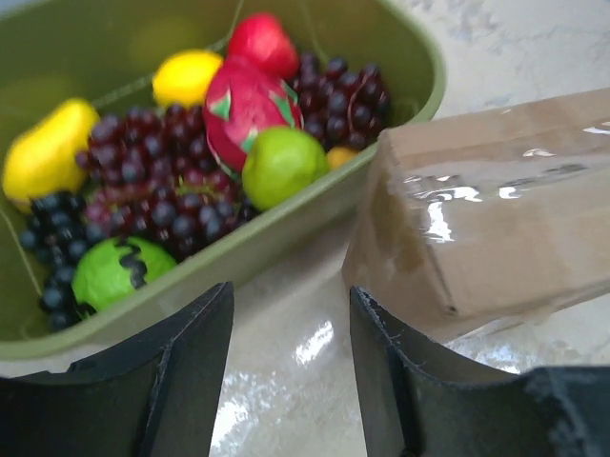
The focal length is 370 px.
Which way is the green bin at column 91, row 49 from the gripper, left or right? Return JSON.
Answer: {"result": "left"}
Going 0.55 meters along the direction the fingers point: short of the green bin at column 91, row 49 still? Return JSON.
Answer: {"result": false}
